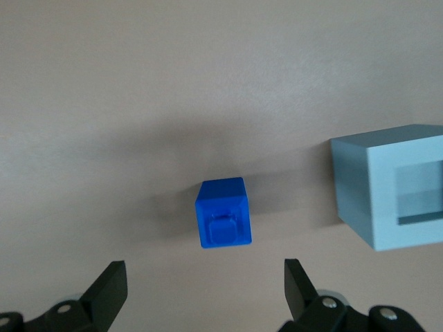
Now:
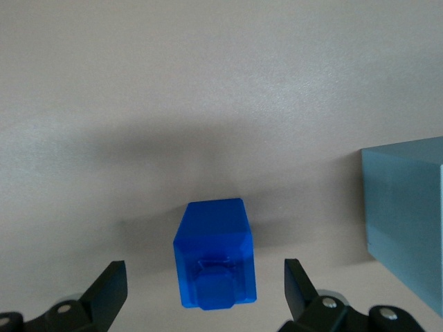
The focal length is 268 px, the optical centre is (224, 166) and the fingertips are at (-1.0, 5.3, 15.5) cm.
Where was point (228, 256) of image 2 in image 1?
[232, 211]
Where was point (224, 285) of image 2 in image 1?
[229, 228]
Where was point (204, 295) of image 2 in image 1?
[216, 234]
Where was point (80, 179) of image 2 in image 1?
[123, 165]
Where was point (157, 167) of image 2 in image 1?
[179, 155]
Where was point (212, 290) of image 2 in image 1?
[221, 231]
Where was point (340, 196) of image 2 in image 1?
[316, 175]
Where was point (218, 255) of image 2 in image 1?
[225, 211]
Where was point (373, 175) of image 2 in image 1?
[338, 158]
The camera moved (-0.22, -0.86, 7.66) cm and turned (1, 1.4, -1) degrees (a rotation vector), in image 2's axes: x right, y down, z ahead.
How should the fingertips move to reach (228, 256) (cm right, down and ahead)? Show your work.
Same point in image 1: (232, 211)
Lens distortion: small
Corrected for the turn = (232, 211) rotated by (-1, -1.4, 1) degrees = (225, 216)
Disparity in y = 216 − 256 = -40 px
Pixels from centre = 216 − 166 = 50 px
Depth = (focal length × move down − pixels from centre × move ahead) ÷ disparity = (268 × (-0.86) − 50 × 7.66) ÷ (-40) = (-230.48 − 383) ÷ (-40) = -613.48 ÷ (-40) = 15.3 cm
Right of the camera = (x − centre x) × depth ÷ focal length = (228 − 224) × 15.3 ÷ 268 = 0.2 cm
Down from the camera = (y − centre y) × depth ÷ focal length = (256 − 166) × 15.3 ÷ 268 = 5.1 cm
From the fingertips = (right, down, depth) − fingertips = (0.2, 5.1, 15.3) − (-1.0, 5.3, 15.5) = (1.2, -0.2, -0.2) cm
Would the fingertips close on that exact spot? yes
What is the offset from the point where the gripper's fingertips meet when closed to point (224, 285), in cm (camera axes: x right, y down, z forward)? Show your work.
Same point in image 1: (229, 228)
Lens distortion: small
Corrected for the turn = (229, 228) rotated by (-1, -1.4, 1) degrees = (221, 233)
Disparity in y = 233 − 285 = -52 px
Pixels from centre = 233 − 166 = 67 px
Depth = (focal length × move down − pixels from centre × move ahead) ÷ disparity = (268 × (-0.86) − 67 × 7.66) ÷ (-52) = (-230.48 − 513.22) ÷ (-52) = -743.7 ÷ (-52) = 14.3 cm
Right of the camera = (x − centre x) × depth ÷ focal length = (224 − 224) × 14.3 ÷ 268 = 0.0 cm
Down from the camera = (y − centre y) × depth ÷ focal length = (285 − 166) × 14.3 ÷ 268 = 6.3 cm
From the fingertips = (right, down, depth) − fingertips = (0.0, 6.3, 14.3) − (-1.0, 5.3, 15.5) = (1.0, 1.0, -1.2) cm
Would the fingertips close on that exact spot? yes
